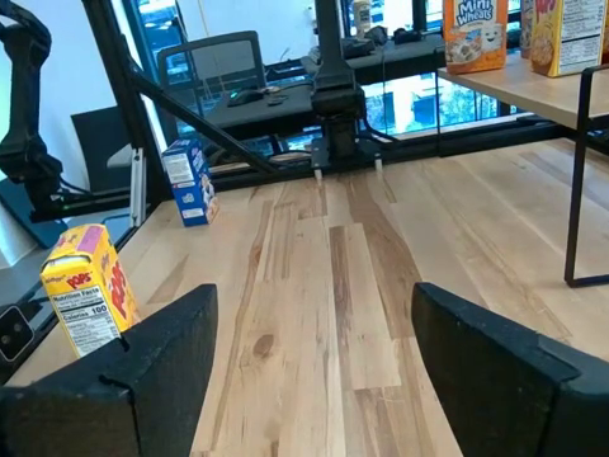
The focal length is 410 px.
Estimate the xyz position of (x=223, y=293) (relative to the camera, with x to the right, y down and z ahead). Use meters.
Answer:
(-0.090, 0.072, 0.453)

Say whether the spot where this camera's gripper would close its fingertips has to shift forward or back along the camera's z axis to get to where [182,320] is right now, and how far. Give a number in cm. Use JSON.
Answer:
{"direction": "back", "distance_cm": 2.8}

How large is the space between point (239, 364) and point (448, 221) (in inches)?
12.36

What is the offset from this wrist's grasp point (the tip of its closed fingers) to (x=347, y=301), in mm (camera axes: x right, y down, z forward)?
(36, 52, 295)

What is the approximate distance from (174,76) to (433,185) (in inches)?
60.07

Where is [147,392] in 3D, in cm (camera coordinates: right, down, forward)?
(-2.5, 2.6, 6.4)

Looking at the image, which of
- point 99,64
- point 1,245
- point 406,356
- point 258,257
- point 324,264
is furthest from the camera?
point 99,64

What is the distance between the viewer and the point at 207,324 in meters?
0.093

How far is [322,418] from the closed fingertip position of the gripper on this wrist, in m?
0.212

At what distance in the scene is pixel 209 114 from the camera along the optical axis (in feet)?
3.972

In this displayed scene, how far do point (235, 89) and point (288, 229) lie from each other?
4.558 ft

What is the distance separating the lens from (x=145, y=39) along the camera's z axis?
3.214 meters

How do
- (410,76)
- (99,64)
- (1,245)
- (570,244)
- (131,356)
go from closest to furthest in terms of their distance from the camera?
(131,356), (570,244), (410,76), (1,245), (99,64)

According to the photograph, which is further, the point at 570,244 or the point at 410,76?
the point at 410,76

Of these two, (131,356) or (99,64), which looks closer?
(131,356)

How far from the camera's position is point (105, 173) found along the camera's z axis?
139.09 inches

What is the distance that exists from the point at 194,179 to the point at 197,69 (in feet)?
4.466

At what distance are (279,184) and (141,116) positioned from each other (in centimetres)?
27.5

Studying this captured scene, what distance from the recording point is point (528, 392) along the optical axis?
0.212 feet

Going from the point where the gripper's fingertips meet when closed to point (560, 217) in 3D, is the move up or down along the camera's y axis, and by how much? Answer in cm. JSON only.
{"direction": "up", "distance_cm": 3.1}

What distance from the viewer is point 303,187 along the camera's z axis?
2.359 ft

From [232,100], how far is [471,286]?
1107 millimetres

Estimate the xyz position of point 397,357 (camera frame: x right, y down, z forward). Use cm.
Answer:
(7.3, 10.2, 32.9)

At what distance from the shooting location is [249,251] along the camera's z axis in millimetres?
535

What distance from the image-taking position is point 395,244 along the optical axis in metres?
0.488

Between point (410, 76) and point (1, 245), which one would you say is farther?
point (1, 245)

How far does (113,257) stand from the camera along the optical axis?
0.356 m
